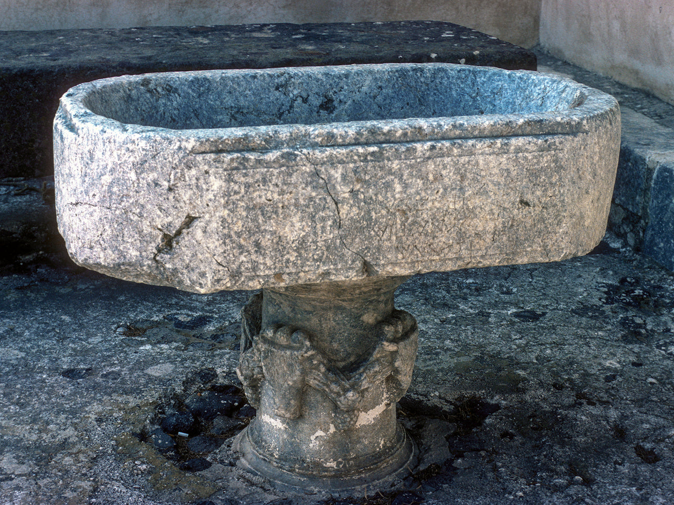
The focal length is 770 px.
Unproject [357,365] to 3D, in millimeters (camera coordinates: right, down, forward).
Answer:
(47, 262, 1795)

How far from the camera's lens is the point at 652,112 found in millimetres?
3503

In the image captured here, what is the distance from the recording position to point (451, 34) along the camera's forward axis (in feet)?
10.9

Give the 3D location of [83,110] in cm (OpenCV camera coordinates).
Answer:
(-48, -27, 146)

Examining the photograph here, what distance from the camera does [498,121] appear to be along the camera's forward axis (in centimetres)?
141

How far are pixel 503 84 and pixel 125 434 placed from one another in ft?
4.40

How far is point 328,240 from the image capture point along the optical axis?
1359 millimetres

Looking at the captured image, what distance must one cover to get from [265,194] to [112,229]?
0.28 meters

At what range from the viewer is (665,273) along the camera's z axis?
119 inches

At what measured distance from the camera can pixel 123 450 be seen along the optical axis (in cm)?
196

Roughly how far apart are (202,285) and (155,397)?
3.21 ft

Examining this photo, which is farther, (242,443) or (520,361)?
(520,361)

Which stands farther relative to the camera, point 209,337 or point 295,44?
point 295,44

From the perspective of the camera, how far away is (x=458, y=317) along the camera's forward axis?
2.72m

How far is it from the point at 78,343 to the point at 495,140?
1680mm

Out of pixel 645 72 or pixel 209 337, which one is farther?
pixel 645 72

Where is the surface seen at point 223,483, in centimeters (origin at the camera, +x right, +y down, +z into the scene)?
(-27, 55, 184)

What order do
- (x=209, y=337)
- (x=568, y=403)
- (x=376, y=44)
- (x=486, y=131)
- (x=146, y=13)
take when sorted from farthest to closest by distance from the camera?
(x=146, y=13) → (x=376, y=44) → (x=209, y=337) → (x=568, y=403) → (x=486, y=131)

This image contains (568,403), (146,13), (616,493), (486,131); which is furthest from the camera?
(146,13)

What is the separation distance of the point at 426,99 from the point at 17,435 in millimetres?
1394

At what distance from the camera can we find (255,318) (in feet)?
6.60

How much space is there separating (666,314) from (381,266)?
5.61 feet

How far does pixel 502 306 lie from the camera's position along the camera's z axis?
9.21 ft
